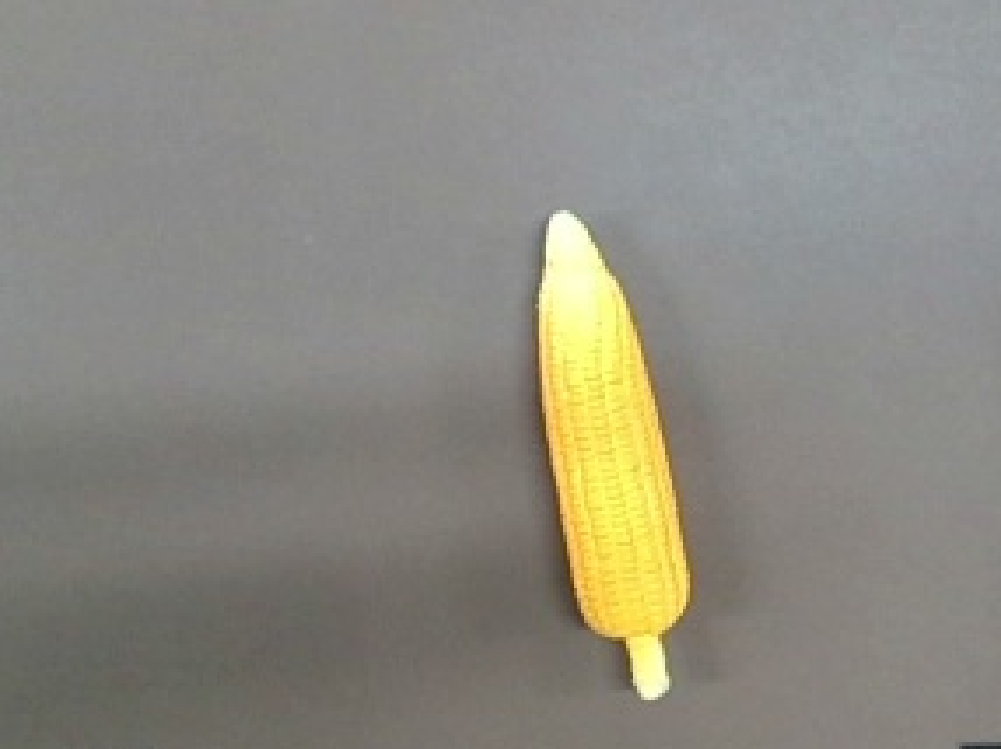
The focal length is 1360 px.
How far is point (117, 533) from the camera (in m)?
0.600
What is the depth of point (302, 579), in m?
0.601
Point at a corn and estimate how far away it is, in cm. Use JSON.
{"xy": [600, 421], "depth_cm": 55.2}
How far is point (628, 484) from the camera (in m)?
0.552
